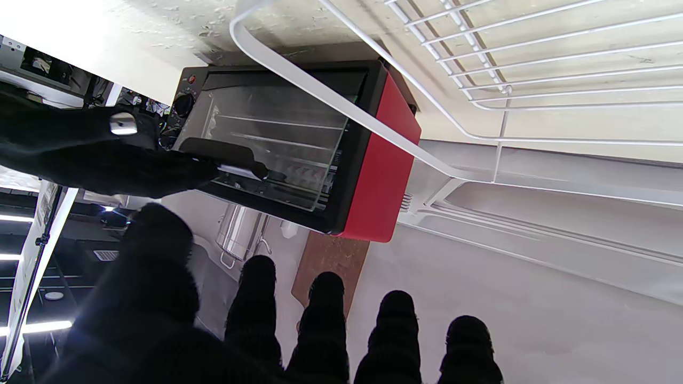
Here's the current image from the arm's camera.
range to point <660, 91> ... 9.0in
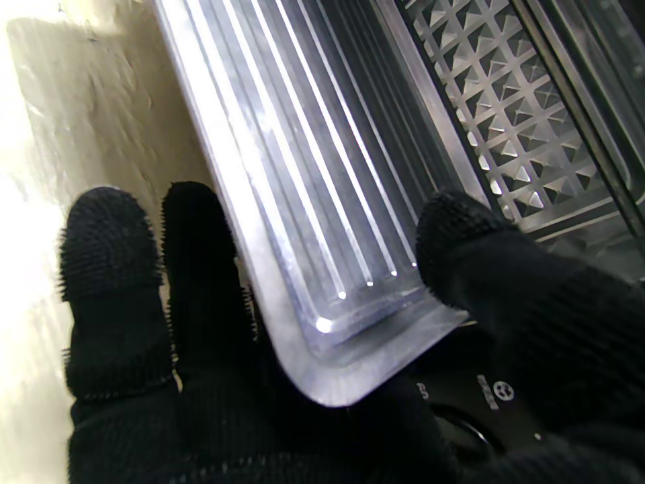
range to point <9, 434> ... 4.6in
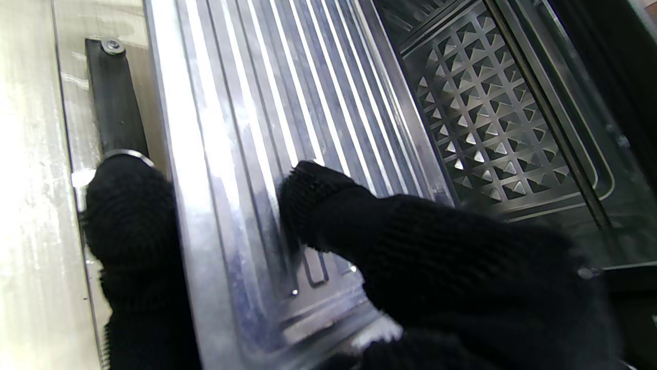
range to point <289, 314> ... 3.9in
